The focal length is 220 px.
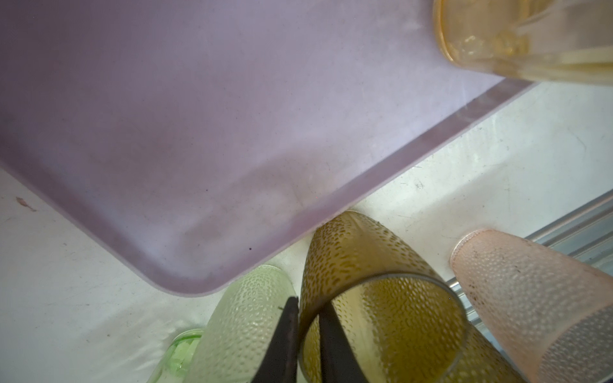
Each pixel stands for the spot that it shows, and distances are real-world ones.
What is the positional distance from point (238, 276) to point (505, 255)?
0.603ft

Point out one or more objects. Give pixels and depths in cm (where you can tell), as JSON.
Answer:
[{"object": "tray", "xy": [231, 115], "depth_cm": 11.9}, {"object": "olive-brown glass", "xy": [382, 252]}]

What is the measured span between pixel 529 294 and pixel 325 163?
138 millimetres

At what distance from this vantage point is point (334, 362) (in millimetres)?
61

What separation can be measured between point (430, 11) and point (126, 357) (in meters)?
0.318

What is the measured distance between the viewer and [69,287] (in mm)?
153

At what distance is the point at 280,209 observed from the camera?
14.6 cm

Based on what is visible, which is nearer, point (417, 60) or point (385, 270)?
point (385, 270)

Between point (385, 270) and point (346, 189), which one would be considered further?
point (346, 189)

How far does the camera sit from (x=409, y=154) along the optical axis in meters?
0.138

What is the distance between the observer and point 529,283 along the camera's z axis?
0.127m

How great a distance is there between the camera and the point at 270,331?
113 mm

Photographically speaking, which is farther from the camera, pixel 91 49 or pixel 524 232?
pixel 524 232

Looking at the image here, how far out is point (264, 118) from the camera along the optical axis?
12.2cm

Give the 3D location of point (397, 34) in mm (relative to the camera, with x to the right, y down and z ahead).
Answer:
(48, -77, 113)

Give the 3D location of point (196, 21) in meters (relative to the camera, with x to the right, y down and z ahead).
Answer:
(-0.052, -0.076, 0.102)

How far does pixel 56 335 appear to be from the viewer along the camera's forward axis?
0.168 meters

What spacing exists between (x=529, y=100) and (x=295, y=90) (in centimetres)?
15.5
